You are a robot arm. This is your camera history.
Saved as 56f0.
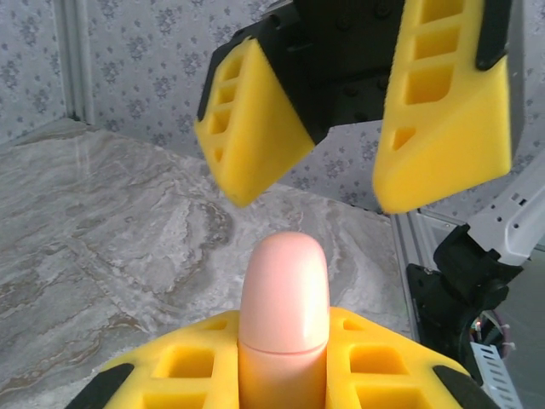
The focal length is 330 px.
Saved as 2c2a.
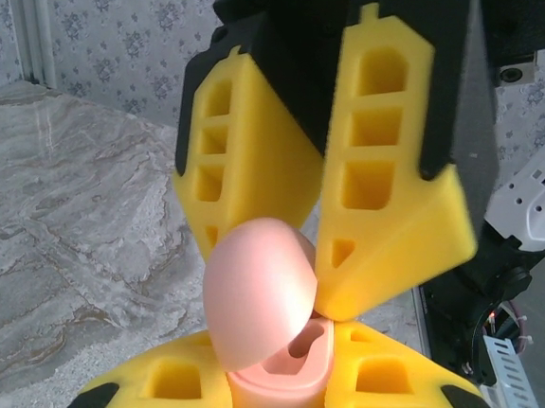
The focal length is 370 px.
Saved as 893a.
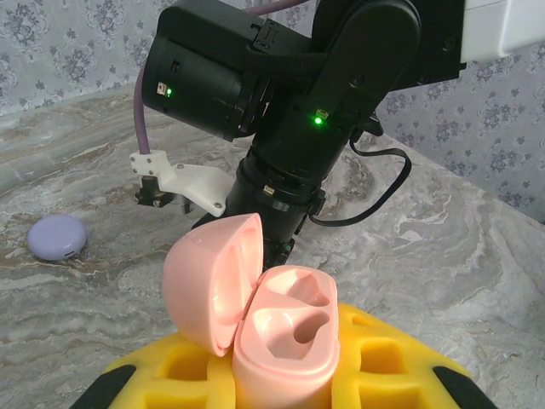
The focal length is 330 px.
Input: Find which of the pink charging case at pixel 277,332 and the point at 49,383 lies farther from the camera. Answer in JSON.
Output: {"value": "point at 49,383"}
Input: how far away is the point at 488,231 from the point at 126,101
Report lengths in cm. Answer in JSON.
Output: {"value_cm": 60.4}
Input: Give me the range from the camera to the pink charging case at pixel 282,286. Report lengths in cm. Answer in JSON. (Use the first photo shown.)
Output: {"value_cm": 6.8}
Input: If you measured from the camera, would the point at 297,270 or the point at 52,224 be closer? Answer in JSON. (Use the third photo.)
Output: {"value": "point at 297,270"}
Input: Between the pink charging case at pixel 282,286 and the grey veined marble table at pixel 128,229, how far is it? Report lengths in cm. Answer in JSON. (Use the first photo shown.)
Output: {"value_cm": 46.3}
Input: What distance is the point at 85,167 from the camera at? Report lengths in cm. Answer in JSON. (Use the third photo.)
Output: {"value_cm": 41.0}
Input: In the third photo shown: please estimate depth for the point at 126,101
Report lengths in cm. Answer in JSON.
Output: {"value_cm": 52.7}
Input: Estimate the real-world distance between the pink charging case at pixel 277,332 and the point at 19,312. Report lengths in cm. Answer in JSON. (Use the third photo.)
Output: {"value_cm": 30.6}
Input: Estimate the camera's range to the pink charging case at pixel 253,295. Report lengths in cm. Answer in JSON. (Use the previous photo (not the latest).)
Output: {"value_cm": 6.4}
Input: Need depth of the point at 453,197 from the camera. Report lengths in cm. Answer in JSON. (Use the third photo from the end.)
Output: {"value_cm": 70.7}
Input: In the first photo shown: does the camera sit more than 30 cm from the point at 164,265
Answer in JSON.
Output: {"value": true}
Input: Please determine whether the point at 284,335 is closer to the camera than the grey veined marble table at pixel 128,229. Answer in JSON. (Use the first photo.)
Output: {"value": true}
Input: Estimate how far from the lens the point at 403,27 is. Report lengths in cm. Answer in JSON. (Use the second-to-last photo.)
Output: {"value_cm": 7.0}
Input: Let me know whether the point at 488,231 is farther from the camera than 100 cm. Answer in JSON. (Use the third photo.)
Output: {"value": false}
